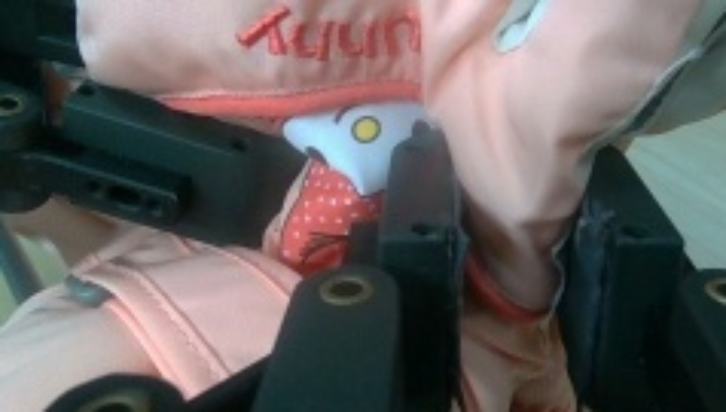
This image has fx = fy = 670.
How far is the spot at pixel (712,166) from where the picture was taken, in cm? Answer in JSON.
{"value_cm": 25.8}

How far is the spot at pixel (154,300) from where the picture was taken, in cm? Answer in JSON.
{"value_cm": 10.3}

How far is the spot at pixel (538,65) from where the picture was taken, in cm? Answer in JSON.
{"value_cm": 7.8}

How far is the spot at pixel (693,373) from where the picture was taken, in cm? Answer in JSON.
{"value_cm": 6.3}

